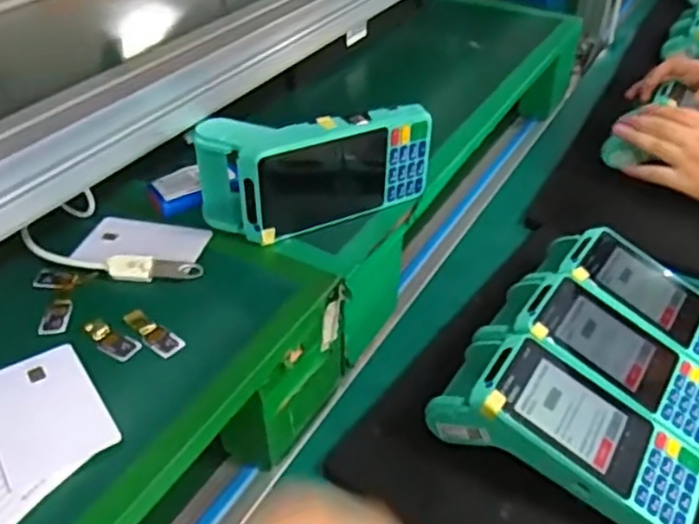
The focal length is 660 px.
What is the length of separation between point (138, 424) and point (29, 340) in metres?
0.10

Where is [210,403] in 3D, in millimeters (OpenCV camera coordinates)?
(-78, 79, 374)

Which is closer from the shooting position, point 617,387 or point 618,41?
point 617,387

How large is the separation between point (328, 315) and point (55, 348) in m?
0.17

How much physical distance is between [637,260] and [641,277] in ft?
0.05

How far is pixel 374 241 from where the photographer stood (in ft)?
1.55

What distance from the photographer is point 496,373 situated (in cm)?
43.3

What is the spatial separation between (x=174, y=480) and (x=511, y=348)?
0.770 feet

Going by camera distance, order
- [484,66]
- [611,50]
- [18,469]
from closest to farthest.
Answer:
[18,469] < [484,66] < [611,50]

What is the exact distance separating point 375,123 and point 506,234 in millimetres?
253

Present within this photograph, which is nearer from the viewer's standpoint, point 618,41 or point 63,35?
point 63,35

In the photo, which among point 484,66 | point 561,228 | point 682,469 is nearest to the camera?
point 682,469

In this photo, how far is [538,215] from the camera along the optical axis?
67.6cm

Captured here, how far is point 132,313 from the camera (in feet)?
1.36

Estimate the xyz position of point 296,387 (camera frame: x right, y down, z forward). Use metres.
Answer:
(-0.036, 0.085, 0.448)

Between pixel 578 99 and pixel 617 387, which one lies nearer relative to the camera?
pixel 617 387

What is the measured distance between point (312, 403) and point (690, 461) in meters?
0.25

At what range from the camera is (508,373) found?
0.43 meters

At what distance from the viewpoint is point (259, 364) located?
39.8 cm

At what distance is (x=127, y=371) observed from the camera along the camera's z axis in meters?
0.38

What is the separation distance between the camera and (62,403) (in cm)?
36.1

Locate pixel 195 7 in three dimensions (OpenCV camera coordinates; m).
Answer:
(-0.211, -0.348, 0.913)

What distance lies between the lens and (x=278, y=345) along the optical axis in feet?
1.34
